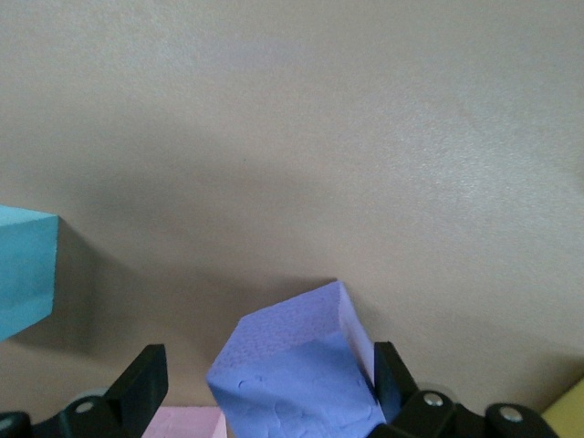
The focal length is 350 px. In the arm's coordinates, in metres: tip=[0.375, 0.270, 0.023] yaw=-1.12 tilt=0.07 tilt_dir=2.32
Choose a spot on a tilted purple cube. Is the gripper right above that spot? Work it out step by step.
Tilted purple cube: pixel (301, 374)
Going straight down, the gripper lands at: (270, 349)
Error right in the picture ≈ 0.016 m
Error up in the picture ≈ 0.009 m (measured in the arm's xy plane; from this camera angle, the point appears below the landing spot)
Picture right, in the arm's axes = (cos(yaw), sin(yaw)) = (cos(-1.12), sin(-1.12)) = (0.436, -0.900)
Picture up, in the arm's axes = (-sin(yaw), cos(yaw)) = (0.900, 0.436)
Move = error right · picture right + error up · picture up = 0.016 · (0.436, -0.900) + 0.009 · (0.900, 0.436) = (0.015, -0.010) m
Target = tip + move = (0.375, 0.270) + (0.015, -0.010) = (0.390, 0.260) m
Distance to move = √(0.015² + (-0.010)²) = 0.018 m
Lined up (within 0.02 m)? 0.018 < 0.02, so yes
